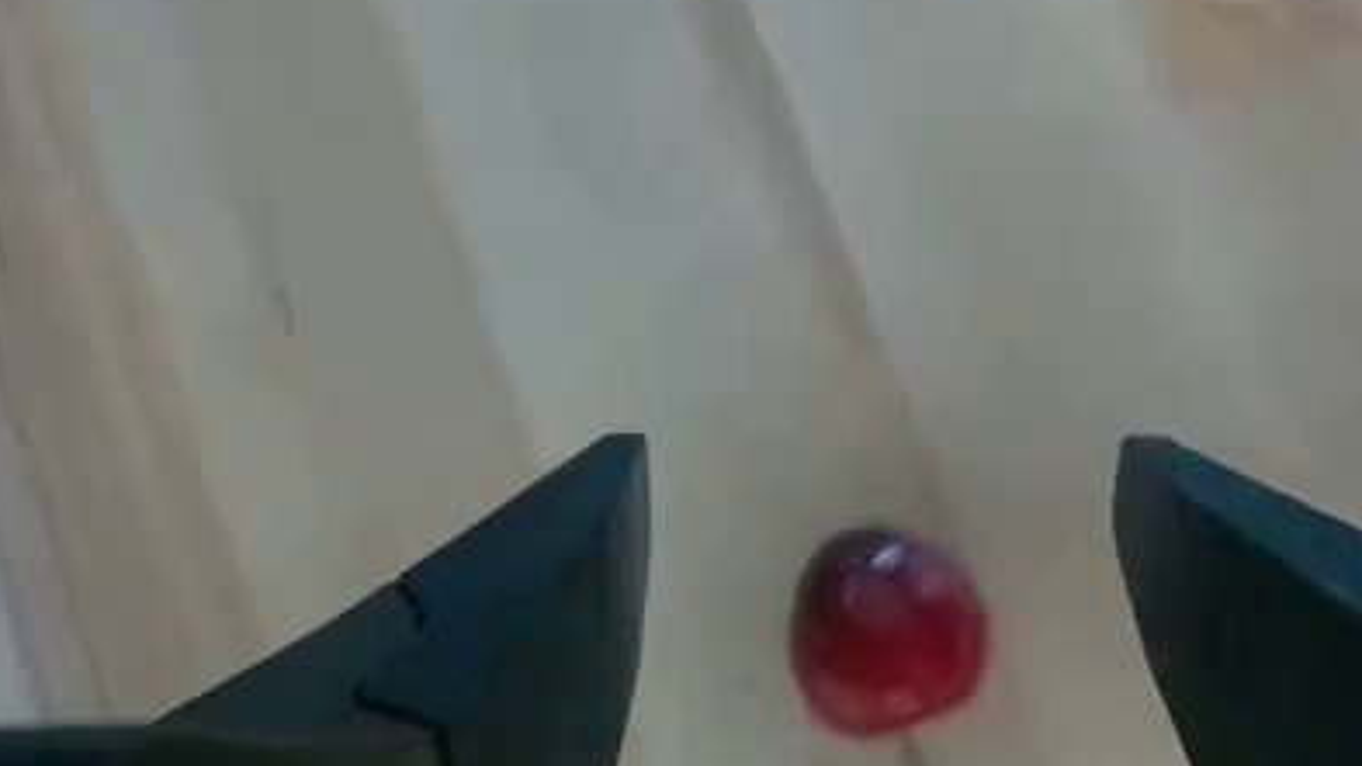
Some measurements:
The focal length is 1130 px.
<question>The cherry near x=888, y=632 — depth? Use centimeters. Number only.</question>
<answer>11.9</answer>
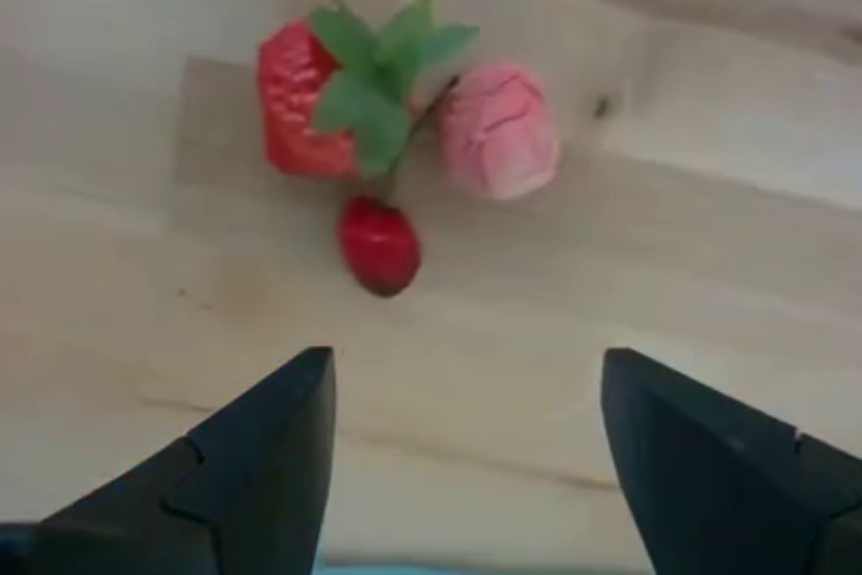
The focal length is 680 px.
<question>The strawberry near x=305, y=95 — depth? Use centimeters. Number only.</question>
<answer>13.0</answer>
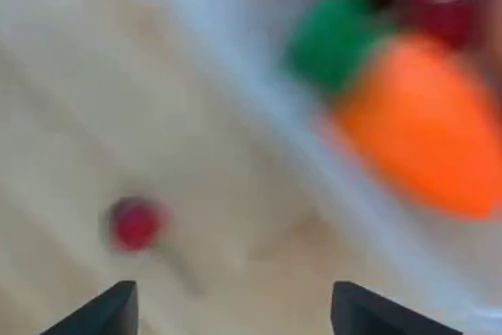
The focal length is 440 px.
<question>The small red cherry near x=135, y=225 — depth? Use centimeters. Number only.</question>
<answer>18.7</answer>
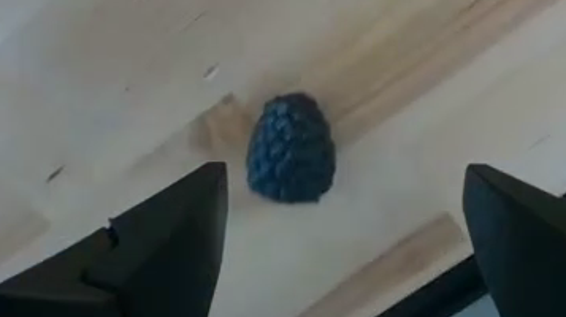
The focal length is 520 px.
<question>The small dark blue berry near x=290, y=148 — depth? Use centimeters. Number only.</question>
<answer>12.1</answer>
